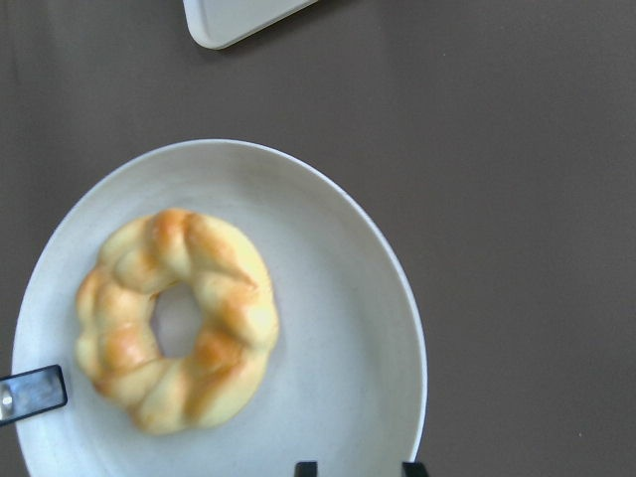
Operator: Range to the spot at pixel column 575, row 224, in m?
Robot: 0.304 m
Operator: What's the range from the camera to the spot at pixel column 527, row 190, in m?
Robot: 0.316 m
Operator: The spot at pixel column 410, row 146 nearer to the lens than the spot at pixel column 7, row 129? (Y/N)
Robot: Y
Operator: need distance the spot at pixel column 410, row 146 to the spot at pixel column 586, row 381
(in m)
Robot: 0.202 m
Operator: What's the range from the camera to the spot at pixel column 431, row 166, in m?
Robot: 0.344 m
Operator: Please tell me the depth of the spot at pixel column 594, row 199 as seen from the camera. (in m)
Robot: 0.299 m
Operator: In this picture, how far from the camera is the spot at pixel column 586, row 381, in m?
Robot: 0.303 m
